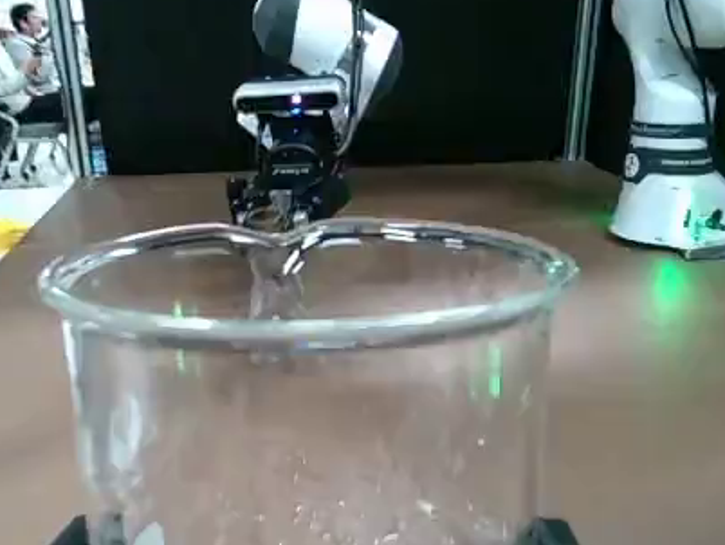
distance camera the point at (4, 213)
About 1296mm.
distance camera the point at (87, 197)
About 1408mm.
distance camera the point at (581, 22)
About 1649mm.
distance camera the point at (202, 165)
About 1624mm.
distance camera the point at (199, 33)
About 1524mm.
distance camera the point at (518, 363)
About 148mm.
